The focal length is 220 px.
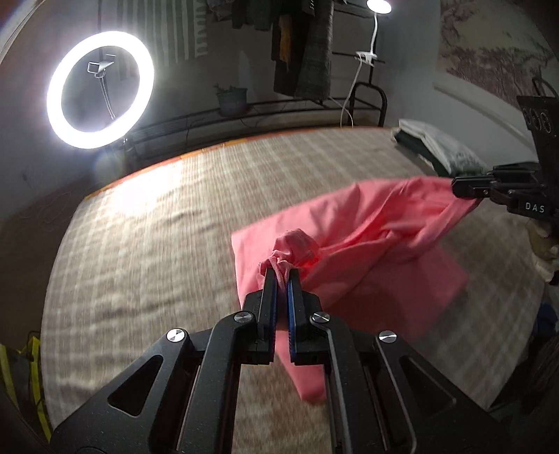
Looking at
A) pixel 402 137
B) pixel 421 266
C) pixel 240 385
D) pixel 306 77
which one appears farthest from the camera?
pixel 306 77

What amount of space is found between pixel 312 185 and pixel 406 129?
1.089ft

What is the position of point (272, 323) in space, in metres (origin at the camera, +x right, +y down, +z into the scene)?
(-0.003, 0.040, 0.077)

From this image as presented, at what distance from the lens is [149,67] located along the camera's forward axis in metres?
0.316

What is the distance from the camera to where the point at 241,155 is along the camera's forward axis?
0.424 m

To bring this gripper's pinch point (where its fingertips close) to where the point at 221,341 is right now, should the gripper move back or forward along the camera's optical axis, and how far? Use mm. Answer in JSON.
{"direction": "back", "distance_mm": 67}

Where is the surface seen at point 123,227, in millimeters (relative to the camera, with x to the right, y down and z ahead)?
(-263, 10, 292)

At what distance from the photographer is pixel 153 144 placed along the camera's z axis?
1.131 metres

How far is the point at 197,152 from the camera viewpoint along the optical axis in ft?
1.474

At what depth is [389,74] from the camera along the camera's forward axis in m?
1.199

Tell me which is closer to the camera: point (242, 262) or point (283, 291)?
point (283, 291)

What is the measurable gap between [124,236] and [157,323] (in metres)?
0.170

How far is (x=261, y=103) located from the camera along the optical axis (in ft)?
3.500

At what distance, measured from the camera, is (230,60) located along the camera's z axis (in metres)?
1.027

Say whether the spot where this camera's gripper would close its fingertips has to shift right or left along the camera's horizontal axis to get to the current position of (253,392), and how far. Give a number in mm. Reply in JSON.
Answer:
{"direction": "left", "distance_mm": 23}

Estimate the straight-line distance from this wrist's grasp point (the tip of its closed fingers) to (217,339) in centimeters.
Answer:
7.0

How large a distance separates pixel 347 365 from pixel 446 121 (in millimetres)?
1469

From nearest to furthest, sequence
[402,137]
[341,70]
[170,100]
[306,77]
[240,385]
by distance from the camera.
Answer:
[240,385] < [402,137] < [306,77] < [170,100] < [341,70]

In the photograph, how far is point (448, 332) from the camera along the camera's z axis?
0.523 feet

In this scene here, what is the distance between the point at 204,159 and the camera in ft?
1.388

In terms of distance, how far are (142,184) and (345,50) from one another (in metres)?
1.586

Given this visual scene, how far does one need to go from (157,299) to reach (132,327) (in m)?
0.048

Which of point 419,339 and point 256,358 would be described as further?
point 419,339

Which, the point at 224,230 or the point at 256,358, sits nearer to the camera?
the point at 256,358

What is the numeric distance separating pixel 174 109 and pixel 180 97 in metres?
0.084

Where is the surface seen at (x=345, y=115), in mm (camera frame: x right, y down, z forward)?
(483, -782, 1400)

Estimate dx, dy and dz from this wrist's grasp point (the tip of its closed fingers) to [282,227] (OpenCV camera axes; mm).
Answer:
(3, -28, 119)
